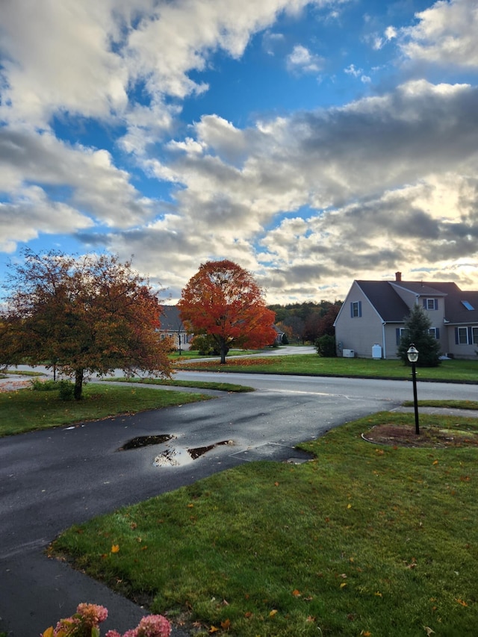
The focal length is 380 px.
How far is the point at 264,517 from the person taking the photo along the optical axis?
4391 mm

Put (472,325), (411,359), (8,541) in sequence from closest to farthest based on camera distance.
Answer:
(8,541)
(411,359)
(472,325)

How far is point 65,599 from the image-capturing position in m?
3.12

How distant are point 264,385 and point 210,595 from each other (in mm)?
14539

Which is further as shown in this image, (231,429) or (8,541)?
(231,429)

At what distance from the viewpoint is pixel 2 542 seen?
4.08 metres

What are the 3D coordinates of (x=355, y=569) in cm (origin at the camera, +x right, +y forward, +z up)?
(104, 338, -224)

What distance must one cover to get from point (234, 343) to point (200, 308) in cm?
438

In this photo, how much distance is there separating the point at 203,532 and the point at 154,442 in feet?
14.0

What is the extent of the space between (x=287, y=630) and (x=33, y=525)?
10.7 feet

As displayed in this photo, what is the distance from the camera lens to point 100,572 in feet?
11.4

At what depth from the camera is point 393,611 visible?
113 inches

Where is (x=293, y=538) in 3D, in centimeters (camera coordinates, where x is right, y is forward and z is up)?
(57, 391, -228)

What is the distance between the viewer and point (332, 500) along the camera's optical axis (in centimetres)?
482

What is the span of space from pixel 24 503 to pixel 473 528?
5.49 meters

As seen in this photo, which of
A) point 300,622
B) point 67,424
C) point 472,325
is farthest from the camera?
point 472,325

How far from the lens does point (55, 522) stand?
4496 millimetres

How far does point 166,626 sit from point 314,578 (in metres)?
2.16

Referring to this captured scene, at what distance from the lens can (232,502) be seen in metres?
4.82

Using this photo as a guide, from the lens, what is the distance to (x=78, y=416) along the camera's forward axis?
1077 cm

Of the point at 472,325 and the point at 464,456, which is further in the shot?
the point at 472,325

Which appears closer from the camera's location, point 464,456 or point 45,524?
point 45,524

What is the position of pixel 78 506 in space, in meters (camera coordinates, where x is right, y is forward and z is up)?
(-2.09, 4.92, -2.45)
